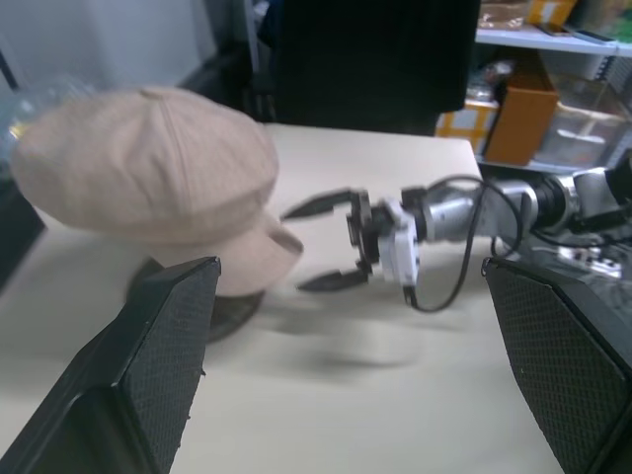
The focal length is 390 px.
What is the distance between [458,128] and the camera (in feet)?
4.330

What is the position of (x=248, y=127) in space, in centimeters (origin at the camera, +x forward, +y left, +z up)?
(34.2, 6.0, 9.7)

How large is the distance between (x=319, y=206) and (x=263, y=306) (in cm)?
13.2

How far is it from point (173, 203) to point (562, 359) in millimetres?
261

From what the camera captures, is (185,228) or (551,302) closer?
(551,302)

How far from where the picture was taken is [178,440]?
7.6cm

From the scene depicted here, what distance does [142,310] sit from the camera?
0.069 metres

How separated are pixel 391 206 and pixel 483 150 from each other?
1.165 m

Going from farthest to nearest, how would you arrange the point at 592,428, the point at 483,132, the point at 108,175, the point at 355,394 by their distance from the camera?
the point at 483,132 → the point at 355,394 → the point at 108,175 → the point at 592,428

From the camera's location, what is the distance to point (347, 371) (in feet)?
1.260

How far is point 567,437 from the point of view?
7.1 centimetres

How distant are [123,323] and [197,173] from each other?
0.236 m

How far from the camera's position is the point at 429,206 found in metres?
0.371

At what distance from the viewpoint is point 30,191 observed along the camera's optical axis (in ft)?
0.938

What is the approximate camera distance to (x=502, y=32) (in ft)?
3.856

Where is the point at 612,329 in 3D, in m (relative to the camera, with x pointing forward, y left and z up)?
(0.064, -0.049, -0.015)

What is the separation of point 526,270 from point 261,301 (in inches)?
14.77

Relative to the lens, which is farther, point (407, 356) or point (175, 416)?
point (407, 356)

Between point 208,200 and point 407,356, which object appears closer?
point 208,200

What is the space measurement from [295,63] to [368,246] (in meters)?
0.606

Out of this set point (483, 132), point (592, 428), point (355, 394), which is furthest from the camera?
point (483, 132)

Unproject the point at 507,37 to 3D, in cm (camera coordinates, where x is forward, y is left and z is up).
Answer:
(113.5, -56.0, 59.5)

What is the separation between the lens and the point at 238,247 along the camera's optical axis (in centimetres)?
34.5
